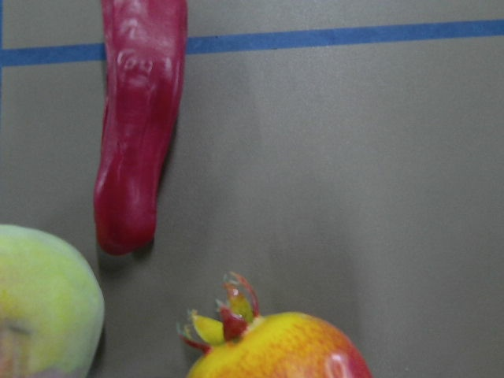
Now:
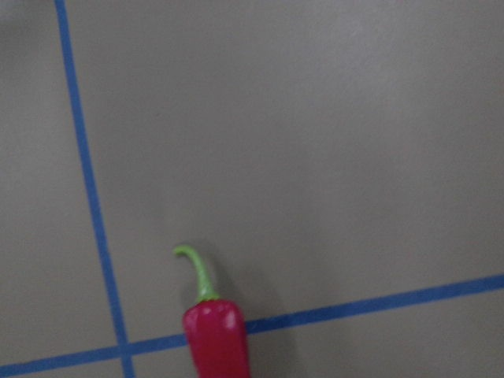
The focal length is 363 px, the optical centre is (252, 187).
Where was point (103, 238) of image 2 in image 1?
out of view
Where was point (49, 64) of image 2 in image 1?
out of view
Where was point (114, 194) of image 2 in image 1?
out of view
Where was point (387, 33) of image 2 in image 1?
out of view
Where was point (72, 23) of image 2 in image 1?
out of view
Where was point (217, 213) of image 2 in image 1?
out of view
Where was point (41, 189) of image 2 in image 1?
out of view
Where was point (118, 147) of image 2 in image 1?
out of view
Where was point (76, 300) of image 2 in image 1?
out of view
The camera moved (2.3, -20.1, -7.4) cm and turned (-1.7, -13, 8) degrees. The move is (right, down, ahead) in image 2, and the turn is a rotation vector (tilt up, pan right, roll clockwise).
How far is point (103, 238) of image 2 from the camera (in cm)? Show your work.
In image 1: out of view, so can't triangulate
Depth by eye ≈ 30.4 cm
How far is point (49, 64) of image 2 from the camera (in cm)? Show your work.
In image 1: out of view, so can't triangulate
Depth by eye ≈ 33.1 cm
